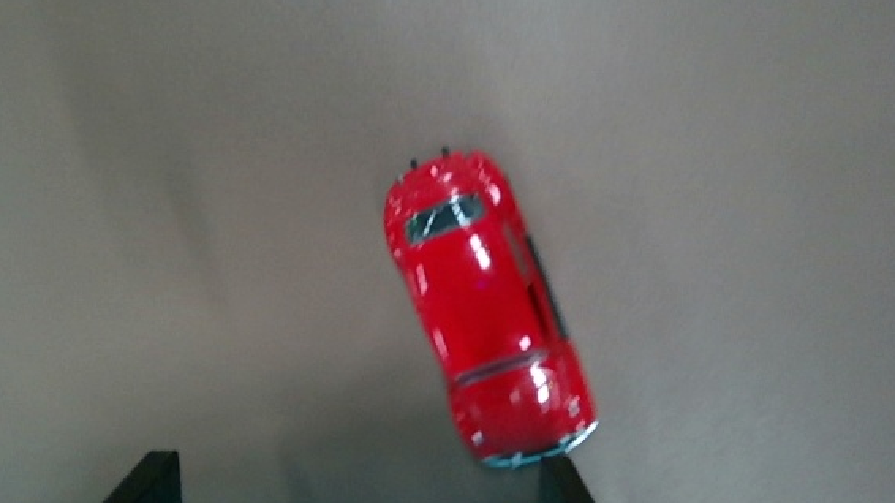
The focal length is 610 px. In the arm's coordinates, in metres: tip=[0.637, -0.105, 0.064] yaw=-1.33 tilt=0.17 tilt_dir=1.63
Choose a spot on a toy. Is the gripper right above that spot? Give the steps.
Toy: pixel (484, 323)
Going straight down, the gripper lands at: (398, 402)
Offset right in the picture: about 0.031 m
Offset up in the picture: about 0.035 m
Picture right, in the arm's axes = (cos(yaw), sin(yaw)) = (cos(-1.33), sin(-1.33)) = (0.238, -0.971)
Picture up, in the arm's axes = (-sin(yaw), cos(yaw)) = (0.971, 0.238)
Move = offset right * picture right + offset up * picture up = 0.031 * (0.238, -0.971) + 0.035 * (0.971, 0.238) = (0.041, -0.022) m
New position = tip + move = (0.637, -0.105) + (0.041, -0.022) = (0.678, -0.127) m
Length of the move = sqrt(0.041^2 + (-0.022)^2) = 0.047 m
Lined up (within 0.02 m)? 0.047 >= 0.02, so no
